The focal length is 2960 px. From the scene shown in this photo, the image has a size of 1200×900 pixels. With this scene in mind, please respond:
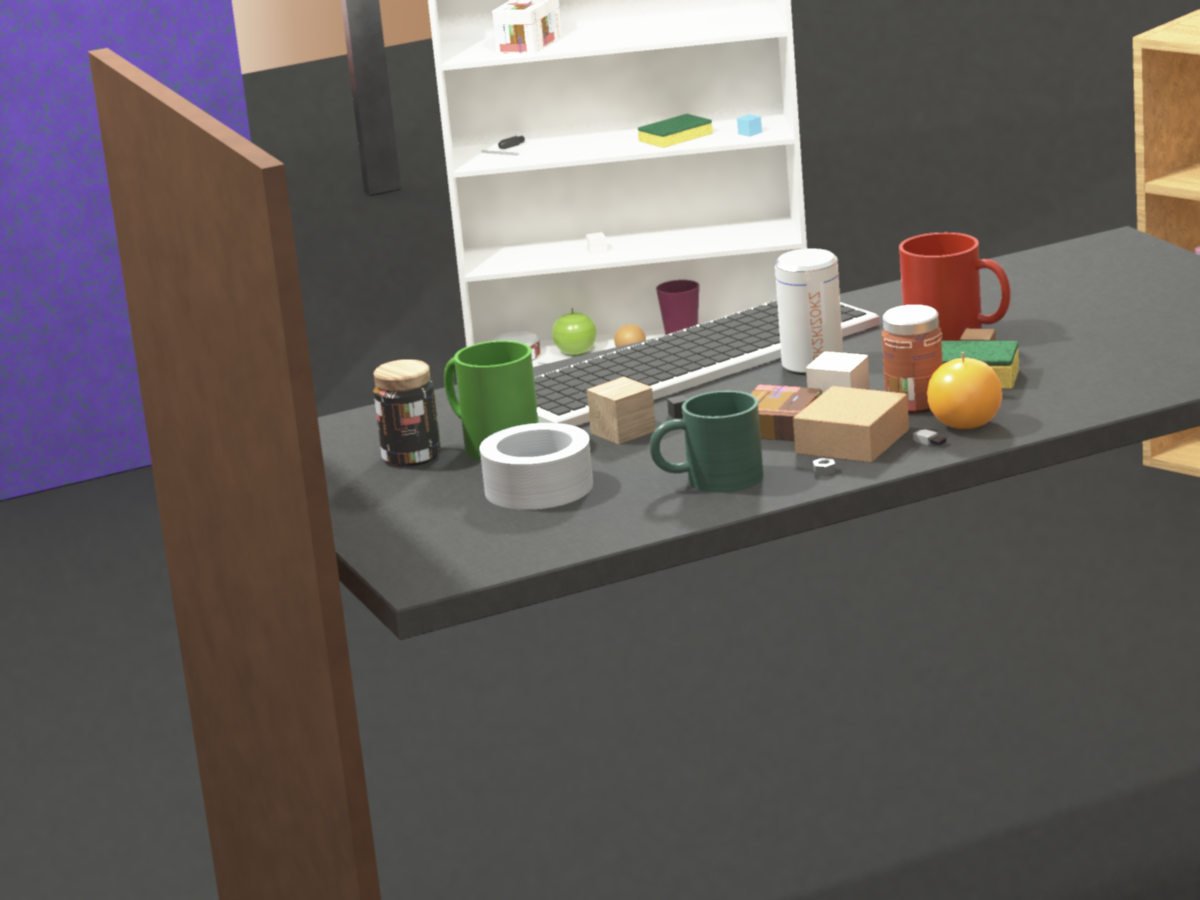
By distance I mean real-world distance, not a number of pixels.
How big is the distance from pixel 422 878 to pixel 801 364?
0.846m

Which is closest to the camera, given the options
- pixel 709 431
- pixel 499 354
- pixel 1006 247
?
pixel 709 431

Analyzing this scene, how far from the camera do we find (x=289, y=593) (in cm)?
271.3

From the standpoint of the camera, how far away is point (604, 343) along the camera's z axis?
17.334 ft

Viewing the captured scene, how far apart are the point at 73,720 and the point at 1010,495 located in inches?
56.93

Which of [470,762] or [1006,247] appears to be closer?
[470,762]

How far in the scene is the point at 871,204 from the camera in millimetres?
5958

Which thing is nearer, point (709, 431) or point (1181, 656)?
point (709, 431)

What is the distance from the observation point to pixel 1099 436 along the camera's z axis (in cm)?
294.3

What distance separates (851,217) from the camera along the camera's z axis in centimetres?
588.7

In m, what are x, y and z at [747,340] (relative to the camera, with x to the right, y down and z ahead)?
(0.160, -0.119, 3.218)

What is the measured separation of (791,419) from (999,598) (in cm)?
126.2

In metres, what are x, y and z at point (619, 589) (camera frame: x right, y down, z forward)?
(0.028, 0.202, 4.293)

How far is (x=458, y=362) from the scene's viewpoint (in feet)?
9.763

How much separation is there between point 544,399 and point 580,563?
40.0cm

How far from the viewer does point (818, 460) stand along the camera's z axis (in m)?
2.891

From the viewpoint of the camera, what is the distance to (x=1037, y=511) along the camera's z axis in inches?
174.15
